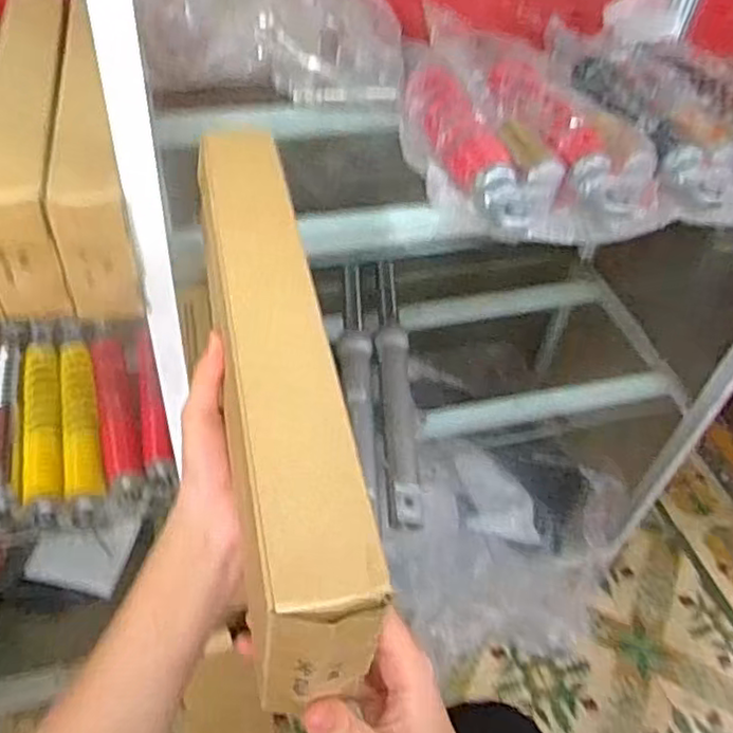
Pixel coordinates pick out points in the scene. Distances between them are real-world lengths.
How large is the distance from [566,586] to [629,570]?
0.630 feet

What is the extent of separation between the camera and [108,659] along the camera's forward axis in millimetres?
409

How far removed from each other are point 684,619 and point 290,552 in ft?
4.111

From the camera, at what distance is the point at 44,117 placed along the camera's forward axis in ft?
1.801

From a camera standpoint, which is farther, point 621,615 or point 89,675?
point 621,615

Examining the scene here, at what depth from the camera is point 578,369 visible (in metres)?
1.298

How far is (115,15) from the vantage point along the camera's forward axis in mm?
411

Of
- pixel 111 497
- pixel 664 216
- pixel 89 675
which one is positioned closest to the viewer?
pixel 89 675

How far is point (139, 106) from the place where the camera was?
0.458 m

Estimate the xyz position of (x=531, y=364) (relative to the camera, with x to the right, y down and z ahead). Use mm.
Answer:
(329, -4, 1390)

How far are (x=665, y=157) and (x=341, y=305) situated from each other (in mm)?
509

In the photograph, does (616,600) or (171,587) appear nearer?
(171,587)

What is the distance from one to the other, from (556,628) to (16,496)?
909 mm

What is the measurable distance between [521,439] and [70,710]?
875 mm

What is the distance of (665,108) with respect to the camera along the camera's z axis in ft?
2.601

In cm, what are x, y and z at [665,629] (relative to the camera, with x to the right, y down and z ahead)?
(55.2, 48.6, 128.5)

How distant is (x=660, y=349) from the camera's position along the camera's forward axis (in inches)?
43.23

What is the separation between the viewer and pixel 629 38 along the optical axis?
3.004 feet

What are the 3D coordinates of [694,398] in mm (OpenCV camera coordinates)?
(499, 48, 1063)

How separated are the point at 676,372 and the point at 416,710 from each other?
87.1cm

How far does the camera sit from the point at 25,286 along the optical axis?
534 millimetres

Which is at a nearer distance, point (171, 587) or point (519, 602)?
point (171, 587)

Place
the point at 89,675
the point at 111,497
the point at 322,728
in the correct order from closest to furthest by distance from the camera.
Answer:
1. the point at 322,728
2. the point at 89,675
3. the point at 111,497
